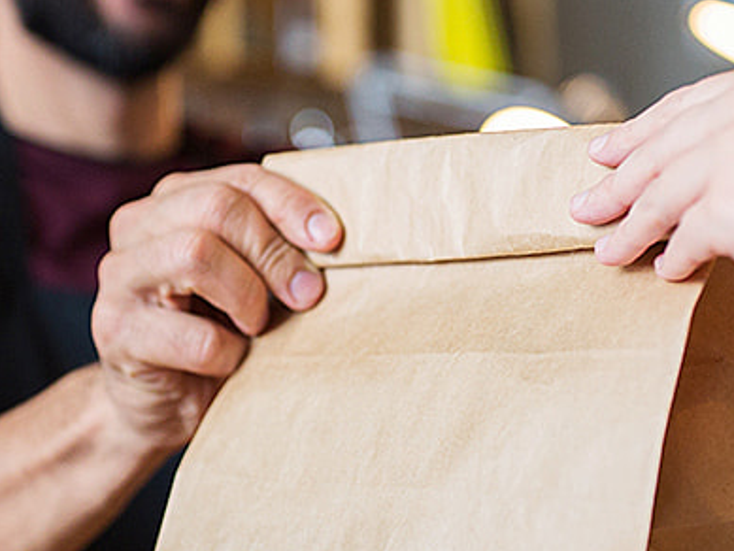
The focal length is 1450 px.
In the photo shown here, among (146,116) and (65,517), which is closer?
(65,517)

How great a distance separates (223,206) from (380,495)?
7.1 inches

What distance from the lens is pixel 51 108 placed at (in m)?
1.45

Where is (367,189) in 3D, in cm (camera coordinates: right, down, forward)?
(0, -4, 65)

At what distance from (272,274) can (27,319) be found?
653 millimetres

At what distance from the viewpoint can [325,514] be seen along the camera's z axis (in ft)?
1.94

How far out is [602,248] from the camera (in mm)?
560

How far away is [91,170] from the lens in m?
1.40

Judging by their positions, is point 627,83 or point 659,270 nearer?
point 659,270

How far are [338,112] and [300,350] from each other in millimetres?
2510

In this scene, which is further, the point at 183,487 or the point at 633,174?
the point at 183,487

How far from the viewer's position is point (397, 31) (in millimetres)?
3148

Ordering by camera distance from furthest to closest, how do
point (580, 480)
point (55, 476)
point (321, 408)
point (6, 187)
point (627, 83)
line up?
1. point (627, 83)
2. point (6, 187)
3. point (55, 476)
4. point (321, 408)
5. point (580, 480)

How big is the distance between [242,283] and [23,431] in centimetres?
26

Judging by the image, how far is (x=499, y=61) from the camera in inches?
124

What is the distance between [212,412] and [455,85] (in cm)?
242

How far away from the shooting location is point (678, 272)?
54 cm

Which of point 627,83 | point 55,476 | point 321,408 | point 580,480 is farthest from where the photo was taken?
point 627,83

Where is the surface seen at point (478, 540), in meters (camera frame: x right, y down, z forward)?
(0.04, 0.10, 0.53)

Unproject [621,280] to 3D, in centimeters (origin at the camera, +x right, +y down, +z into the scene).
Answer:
(10, 0, 56)

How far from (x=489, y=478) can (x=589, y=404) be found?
5cm

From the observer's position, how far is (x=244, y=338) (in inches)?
27.7

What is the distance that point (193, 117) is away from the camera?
2926mm
